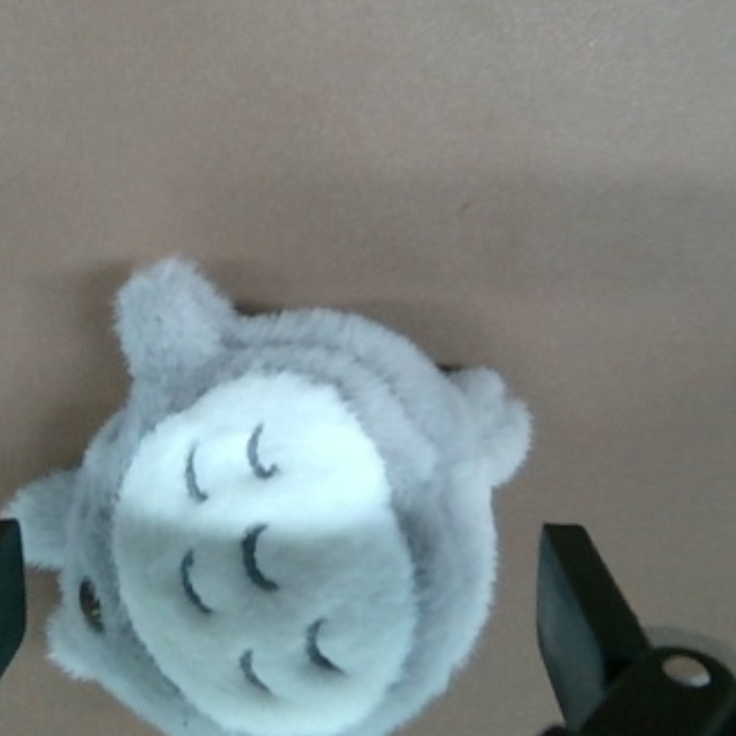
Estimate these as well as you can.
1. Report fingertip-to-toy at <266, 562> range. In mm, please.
18 millimeters
